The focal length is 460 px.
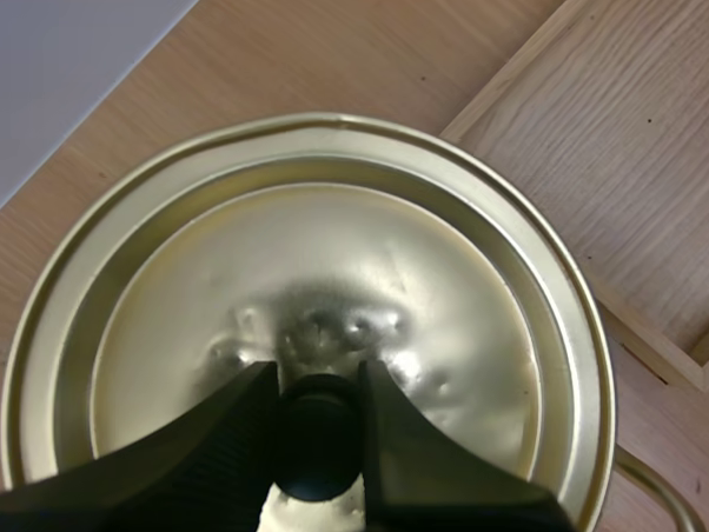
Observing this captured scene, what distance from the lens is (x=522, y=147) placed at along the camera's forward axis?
21.9cm

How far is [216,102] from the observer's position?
23.9 cm

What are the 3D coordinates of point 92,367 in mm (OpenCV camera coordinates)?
(-79, 31, 140)

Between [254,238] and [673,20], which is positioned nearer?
[254,238]

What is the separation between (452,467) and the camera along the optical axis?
0.231 ft

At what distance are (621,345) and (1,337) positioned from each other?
0.308 meters

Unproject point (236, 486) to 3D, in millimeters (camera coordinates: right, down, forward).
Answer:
(-25, 47, 97)

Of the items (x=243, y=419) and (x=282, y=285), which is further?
(x=282, y=285)

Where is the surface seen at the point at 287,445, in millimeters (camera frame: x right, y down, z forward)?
(-17, 47, 120)

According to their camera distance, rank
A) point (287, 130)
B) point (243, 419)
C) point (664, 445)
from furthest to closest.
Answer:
point (664, 445) > point (287, 130) > point (243, 419)

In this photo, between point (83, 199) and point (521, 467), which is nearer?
point (521, 467)

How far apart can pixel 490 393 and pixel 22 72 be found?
0.278m

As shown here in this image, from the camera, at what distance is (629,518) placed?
8.25 inches

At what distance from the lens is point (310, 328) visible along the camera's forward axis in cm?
14.3

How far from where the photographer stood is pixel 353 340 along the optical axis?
0.470 ft

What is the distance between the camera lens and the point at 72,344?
13.3 cm

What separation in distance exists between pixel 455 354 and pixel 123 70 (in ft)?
0.730

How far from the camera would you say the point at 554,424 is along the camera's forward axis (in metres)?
0.139

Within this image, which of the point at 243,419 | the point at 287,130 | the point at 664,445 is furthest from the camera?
the point at 664,445

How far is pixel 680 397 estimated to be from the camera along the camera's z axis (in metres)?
0.213

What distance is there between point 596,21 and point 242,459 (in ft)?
0.819

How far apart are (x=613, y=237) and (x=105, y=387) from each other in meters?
0.218

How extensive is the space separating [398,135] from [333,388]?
7.5cm
